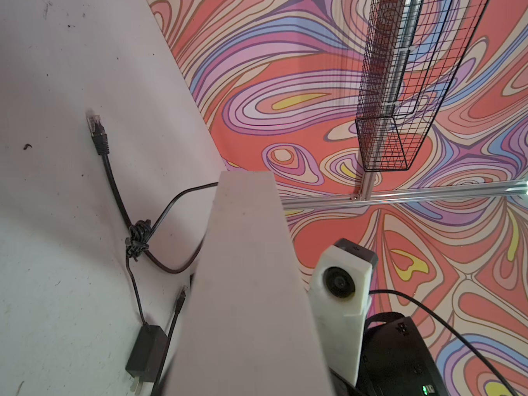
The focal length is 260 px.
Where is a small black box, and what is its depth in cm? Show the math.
Pixel: (148, 351)
Opposite edges: (133, 347), (162, 357)
Size in the image = sqrt((162 - 133)**2 + (357 - 347)**2) = 31 px
Physical size ~ 4.2 cm
Distance = focal length * physical size / size in the image = 260 * 4.2 / 31 = 35.2 cm
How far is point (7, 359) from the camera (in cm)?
19.8
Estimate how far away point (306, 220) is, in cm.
98.4
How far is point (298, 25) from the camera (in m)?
0.525
